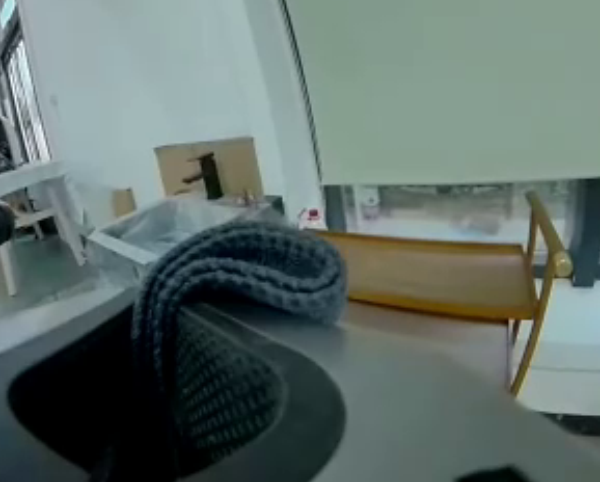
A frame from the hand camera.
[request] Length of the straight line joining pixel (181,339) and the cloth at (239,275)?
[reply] 0.03 m.
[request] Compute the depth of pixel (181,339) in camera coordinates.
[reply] 0.10 m.
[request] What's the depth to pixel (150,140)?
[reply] 1.35 m.
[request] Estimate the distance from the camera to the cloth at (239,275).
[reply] 0.10 m.
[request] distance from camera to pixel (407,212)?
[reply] 1.47 m.
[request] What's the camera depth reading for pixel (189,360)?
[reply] 0.10 m.
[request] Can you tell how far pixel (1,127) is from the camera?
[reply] 1.37 m.
